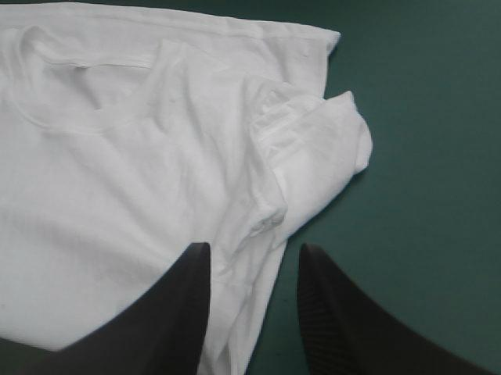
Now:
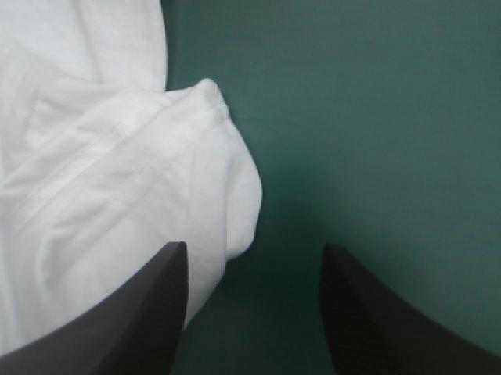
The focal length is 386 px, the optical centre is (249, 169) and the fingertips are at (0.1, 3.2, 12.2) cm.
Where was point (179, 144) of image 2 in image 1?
[337, 113]
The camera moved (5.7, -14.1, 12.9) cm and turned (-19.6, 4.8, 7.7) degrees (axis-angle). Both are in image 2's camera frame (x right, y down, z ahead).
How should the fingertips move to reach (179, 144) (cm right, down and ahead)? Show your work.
Same point in image 1: (337, 113)
Lens distortion: small
Without the rotation = (337, 113) rotated by (19.6, -4.8, -7.7) degrees = (293, -43)
Disparity in y = -43 − 144 = -187 px
Pixels from centre = -43 − 169 = -212 px
Depth = (focal length × move down − pixels from centre × move ahead) ÷ disparity = (386 × (-14.1) − (-212) × 12.9) ÷ (-187) = (-5442.6 − (-2734.8)) ÷ (-187) = -2707.8 ÷ (-187) = 14.5 cm
Right of the camera = (x − centre x) × depth ÷ focal length = (179 − 249) × 14.5 ÷ 386 = -2.6 cm
Down from the camera = (y − centre y) × depth ÷ focal length = (144 − 169) × 14.5 ÷ 386 = -0.9 cm
Offset = (right, down, depth) − fingertips = (-2.6, -0.9, 14.5) − (0.1, 3.2, 12.2) = (-2.7, -4.1, 2.3) cm
If I closed now, would that point be between the fingertips? no
